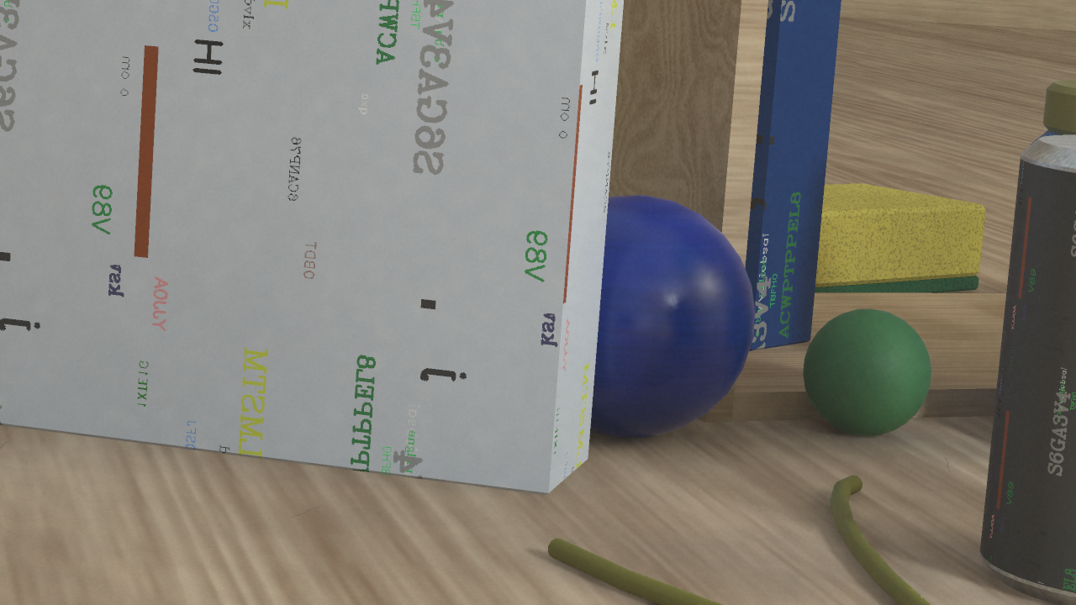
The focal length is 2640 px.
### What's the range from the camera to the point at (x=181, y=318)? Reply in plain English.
Maybe 28.8in.

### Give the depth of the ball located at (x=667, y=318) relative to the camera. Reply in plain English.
Around 29.9in.

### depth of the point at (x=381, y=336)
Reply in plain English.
I'd say 28.3in.

